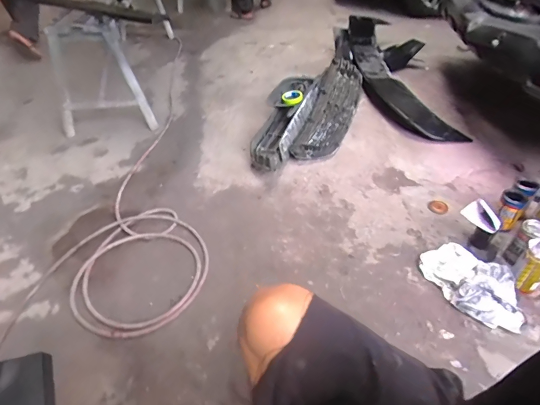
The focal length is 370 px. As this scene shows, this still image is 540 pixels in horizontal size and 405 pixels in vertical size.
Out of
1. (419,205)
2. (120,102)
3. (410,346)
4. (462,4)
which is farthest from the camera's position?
(120,102)

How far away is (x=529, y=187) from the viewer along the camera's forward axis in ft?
3.795

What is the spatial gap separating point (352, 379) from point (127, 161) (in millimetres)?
1425

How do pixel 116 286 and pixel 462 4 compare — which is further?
pixel 462 4

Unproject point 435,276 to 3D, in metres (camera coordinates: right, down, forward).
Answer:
(0.472, 0.211, 1.051)

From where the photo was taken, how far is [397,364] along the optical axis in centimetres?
45.5

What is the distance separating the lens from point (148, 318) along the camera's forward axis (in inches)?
41.34

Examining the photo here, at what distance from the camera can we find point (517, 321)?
942mm

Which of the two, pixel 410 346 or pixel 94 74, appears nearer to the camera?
pixel 410 346

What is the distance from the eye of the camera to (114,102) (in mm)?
1717

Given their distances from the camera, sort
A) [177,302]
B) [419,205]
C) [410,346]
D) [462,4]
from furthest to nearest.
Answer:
[462,4] → [419,205] → [177,302] → [410,346]

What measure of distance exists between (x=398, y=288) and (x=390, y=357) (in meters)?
0.627

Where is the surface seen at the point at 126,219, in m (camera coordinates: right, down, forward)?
(-0.512, 0.062, 1.317)

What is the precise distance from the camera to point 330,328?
453 mm

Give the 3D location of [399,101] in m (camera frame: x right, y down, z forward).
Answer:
(0.571, -0.444, 1.625)

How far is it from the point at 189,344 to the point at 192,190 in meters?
0.636

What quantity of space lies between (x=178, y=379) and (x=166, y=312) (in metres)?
0.205

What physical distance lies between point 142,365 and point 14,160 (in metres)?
1.154

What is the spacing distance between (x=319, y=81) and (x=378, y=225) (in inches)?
35.76

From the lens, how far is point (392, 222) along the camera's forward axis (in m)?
1.230

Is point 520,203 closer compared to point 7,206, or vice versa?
point 520,203

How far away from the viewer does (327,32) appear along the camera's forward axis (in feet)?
7.410

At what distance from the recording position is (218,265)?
114.2 centimetres
